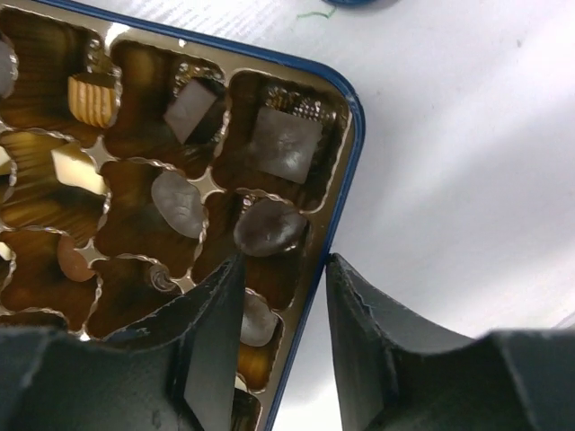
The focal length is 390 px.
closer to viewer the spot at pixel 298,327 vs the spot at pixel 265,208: spot at pixel 298,327
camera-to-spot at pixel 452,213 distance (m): 0.184
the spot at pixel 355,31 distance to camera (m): 0.166
